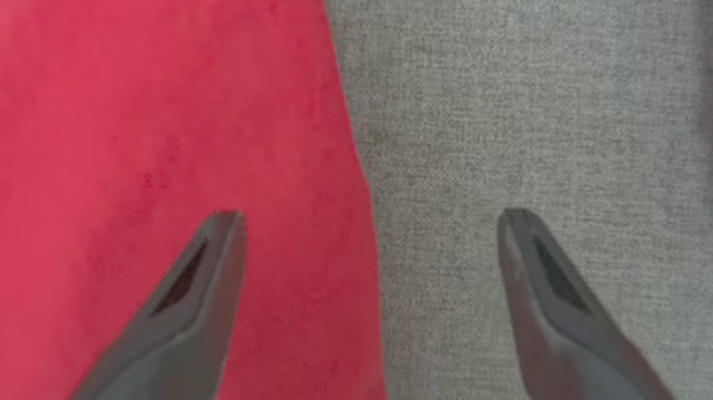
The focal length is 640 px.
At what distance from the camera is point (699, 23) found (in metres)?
0.14

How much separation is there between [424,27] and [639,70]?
51 millimetres

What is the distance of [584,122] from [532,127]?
0.01 metres

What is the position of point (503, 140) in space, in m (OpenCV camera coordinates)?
(0.034, -0.014, 0.145)

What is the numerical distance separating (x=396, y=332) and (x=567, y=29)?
0.265ft

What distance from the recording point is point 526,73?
144mm

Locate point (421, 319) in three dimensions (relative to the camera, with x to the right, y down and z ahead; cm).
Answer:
(1.5, 2.8, 14.9)

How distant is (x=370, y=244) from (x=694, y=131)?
3.13 inches

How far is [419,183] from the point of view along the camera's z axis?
14.7 centimetres

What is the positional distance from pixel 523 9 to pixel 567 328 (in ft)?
0.29

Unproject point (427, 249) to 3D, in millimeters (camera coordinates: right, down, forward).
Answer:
(16, 12, 148)

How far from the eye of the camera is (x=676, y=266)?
0.14 metres

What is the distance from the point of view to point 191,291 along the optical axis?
0.09m

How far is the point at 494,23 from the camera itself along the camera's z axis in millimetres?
144

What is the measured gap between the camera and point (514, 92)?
0.14 m

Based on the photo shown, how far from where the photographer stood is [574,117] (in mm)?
144

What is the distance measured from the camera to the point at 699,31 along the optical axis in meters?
0.14
